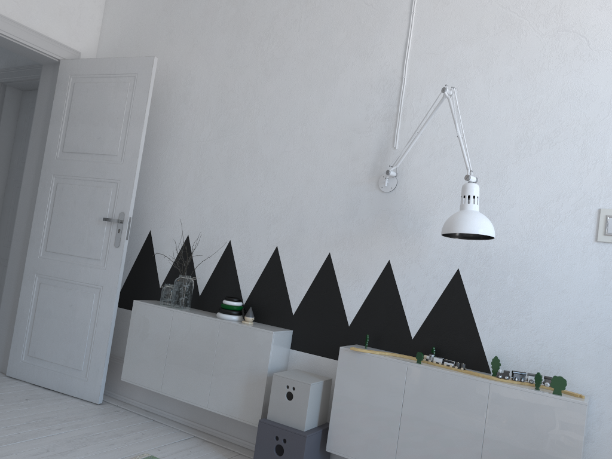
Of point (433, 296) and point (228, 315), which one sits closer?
point (433, 296)

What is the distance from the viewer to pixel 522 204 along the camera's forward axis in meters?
2.19

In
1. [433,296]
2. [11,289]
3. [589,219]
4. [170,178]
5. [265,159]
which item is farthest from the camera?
[11,289]

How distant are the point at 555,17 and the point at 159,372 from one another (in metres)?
2.54

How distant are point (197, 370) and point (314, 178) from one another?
1.16 meters

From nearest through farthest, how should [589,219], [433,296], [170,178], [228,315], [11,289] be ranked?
[589,219]
[433,296]
[228,315]
[170,178]
[11,289]

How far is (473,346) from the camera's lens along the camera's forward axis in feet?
7.28

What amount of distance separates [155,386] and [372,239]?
55.8 inches

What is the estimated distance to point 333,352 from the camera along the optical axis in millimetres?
2541

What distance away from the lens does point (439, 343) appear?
2291mm

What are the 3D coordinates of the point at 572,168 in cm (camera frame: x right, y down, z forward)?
(106, -26, 211)

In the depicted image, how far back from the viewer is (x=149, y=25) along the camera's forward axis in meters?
3.50

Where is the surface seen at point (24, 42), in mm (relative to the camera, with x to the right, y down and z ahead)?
(-1736, -1181, 3264)

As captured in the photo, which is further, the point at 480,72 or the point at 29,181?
the point at 29,181

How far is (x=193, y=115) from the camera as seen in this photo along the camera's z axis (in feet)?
10.5

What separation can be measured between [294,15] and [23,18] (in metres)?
1.74

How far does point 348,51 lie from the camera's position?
270 centimetres

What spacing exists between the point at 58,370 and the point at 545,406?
2.68 metres

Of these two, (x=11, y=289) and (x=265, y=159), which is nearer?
(x=265, y=159)

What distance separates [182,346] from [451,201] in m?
1.56

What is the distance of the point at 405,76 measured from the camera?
2519 mm

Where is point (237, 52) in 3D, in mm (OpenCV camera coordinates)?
(-398, -1052, 3082)

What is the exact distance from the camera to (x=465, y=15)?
7.92 ft
